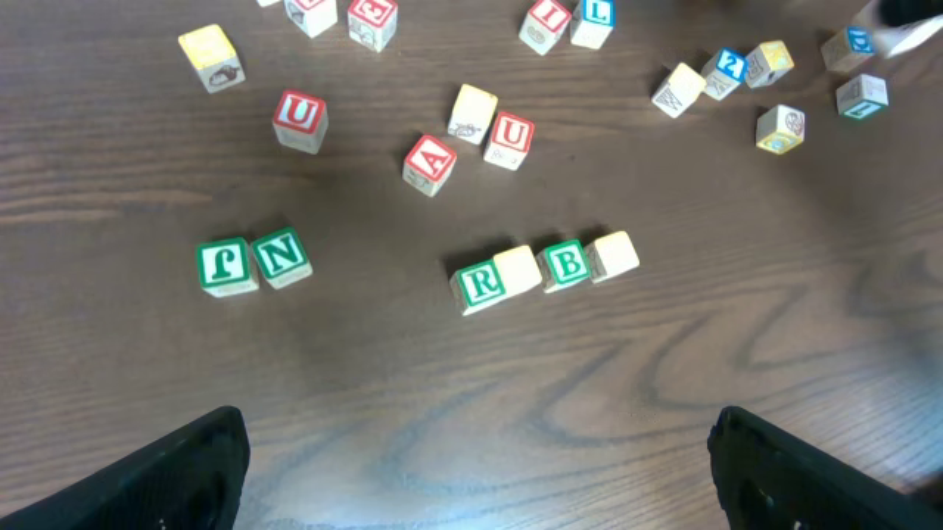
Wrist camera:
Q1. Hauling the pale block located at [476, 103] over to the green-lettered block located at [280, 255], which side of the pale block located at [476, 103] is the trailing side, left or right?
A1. right

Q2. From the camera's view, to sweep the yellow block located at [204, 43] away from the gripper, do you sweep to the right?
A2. no

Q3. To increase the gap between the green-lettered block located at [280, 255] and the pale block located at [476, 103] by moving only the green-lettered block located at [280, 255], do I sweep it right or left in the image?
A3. left

